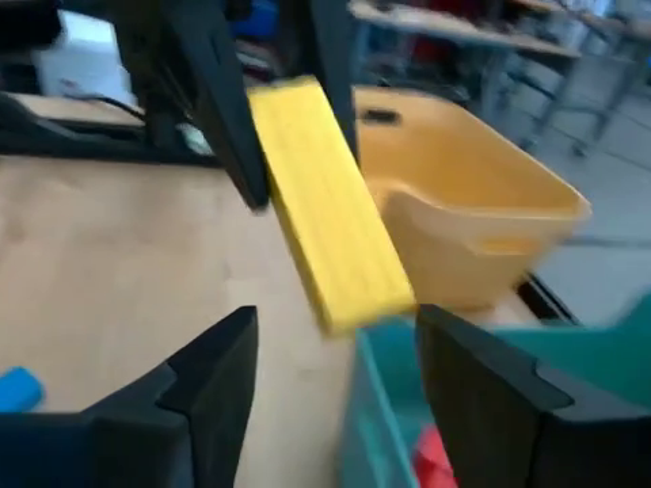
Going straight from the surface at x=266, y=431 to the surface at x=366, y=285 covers 21 centimetres.
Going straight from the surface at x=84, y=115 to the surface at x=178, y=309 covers 39 centimetres.
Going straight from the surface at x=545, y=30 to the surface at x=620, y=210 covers 134 centimetres.
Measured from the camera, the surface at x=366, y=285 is 11 centimetres away.
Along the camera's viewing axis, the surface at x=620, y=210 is 276 centimetres out.
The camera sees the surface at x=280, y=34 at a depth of 16 centimetres.
